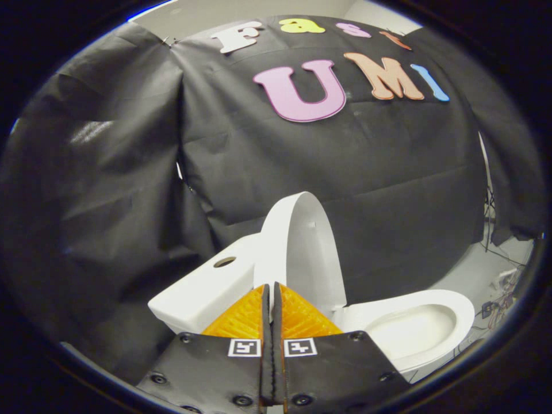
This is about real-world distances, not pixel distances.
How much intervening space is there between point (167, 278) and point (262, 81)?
0.777 metres

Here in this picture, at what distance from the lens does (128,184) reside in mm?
314

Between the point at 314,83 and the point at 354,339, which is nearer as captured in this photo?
the point at 354,339

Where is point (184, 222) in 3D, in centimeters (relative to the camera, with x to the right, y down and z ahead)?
(-26.3, 4.8, 49.8)

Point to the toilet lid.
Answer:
[305, 253]

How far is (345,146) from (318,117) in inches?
5.99

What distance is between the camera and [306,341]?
0.205 ft

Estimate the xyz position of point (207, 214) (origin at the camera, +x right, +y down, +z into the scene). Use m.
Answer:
(-0.239, 0.027, 0.625)

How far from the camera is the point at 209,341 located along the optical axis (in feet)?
0.194

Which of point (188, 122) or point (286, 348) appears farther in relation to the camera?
point (188, 122)

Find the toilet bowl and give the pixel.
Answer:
(420,328)

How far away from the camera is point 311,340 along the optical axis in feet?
0.206

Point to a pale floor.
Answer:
(501,264)

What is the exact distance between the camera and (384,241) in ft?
2.010

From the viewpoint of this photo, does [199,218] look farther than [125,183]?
Yes

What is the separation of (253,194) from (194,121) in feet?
1.326

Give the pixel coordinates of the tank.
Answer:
(207, 287)

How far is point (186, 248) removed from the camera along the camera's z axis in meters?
0.413

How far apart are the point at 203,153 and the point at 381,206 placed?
2.214 ft

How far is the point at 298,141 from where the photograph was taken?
602 mm

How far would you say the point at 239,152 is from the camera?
2.047ft
